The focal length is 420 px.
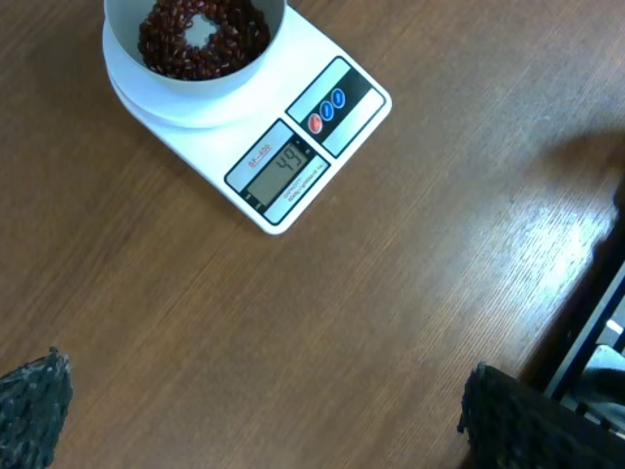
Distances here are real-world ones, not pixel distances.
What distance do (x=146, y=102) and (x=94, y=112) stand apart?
0.069 m

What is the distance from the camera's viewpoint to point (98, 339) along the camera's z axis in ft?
1.012

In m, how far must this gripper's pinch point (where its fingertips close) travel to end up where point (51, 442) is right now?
0.047

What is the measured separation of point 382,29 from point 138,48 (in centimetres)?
21.2

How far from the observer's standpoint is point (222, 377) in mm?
317

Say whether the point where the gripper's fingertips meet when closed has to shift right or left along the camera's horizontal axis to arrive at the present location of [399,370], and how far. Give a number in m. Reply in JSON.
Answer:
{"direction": "right", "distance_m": 0.077}

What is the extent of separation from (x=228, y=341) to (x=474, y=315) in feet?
0.649

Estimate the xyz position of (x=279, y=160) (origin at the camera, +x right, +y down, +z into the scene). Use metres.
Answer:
(-0.027, -0.057, 0.330)

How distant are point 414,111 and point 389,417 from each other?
0.252 meters

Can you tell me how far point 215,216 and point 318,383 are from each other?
153 millimetres

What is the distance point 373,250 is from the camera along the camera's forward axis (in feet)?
1.145

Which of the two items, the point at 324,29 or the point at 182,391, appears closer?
the point at 182,391

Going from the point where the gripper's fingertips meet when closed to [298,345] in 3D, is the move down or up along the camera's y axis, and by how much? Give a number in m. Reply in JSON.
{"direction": "down", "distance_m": 0.053}

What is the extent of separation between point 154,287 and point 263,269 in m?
0.087

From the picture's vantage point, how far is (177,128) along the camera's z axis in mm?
317

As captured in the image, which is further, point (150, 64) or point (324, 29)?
point (324, 29)

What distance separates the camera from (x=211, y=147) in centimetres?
31.9

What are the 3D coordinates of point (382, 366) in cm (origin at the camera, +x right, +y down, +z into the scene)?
(5.3, 10.3, 33.5)

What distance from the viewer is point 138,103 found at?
0.302 m

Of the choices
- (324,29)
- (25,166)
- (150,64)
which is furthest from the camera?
(324,29)

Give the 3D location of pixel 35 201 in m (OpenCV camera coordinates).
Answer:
(-0.222, -0.027, 0.318)

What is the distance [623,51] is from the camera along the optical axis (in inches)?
16.19

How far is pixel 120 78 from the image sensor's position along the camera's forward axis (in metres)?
0.300

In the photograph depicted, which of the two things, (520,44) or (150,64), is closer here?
(150,64)

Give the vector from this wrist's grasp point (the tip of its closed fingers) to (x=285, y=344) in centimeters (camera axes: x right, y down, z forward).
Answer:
(-1.2, 5.1, 23.3)

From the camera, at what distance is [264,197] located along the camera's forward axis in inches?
12.80

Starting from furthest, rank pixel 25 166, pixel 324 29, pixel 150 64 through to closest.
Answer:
pixel 324 29 → pixel 25 166 → pixel 150 64
